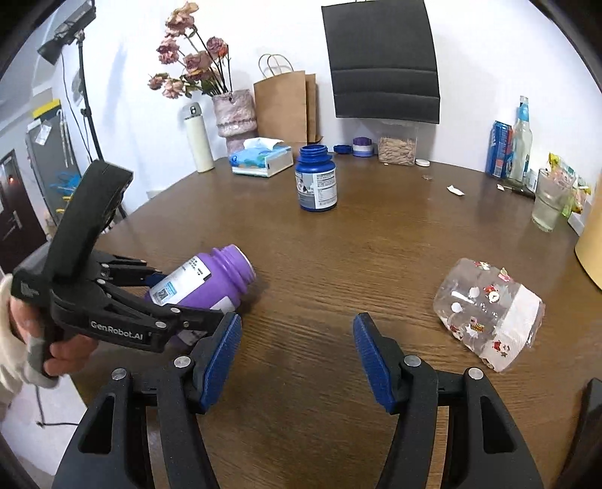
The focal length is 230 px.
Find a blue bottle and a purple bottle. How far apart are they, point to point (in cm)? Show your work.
Blue bottle: at (314, 170), depth: about 31.7 cm
Purple bottle: at (214, 281), depth: about 17.9 cm
Gap across the image: about 17.0 cm
Depth gap = 31.7 - 17.9 = 13.8 cm
Total distance = sqrt(gap across the image^2 + depth gap^2) = sqrt(17.0^2 + 13.8^2) = 21.9 cm
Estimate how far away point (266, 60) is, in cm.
52.7
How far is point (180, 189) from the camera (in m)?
0.576
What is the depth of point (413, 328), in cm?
18.2
